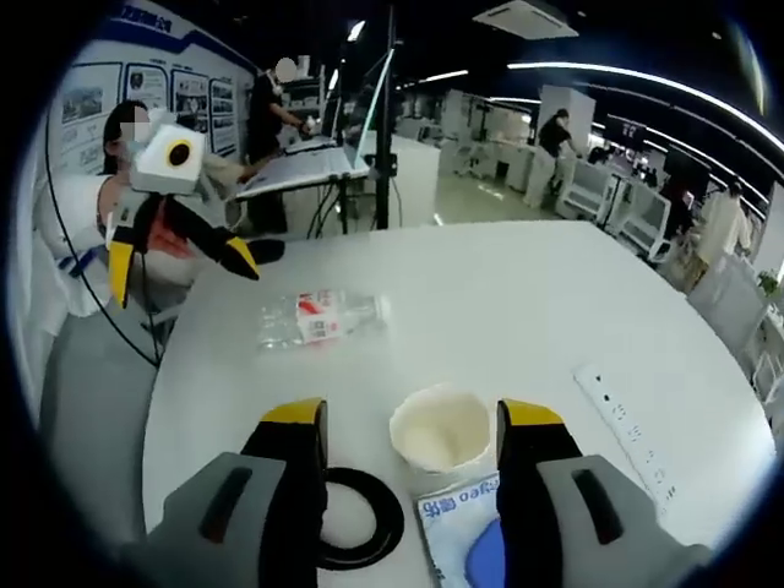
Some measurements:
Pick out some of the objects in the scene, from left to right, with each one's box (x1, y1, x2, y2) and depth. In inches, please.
1. clear plastic bottle: [258, 289, 390, 349]; 11.4 in
2. white paper cup: [390, 385, 495, 494]; 6.8 in
3. office chair: [559, 159, 612, 223]; 80.8 in

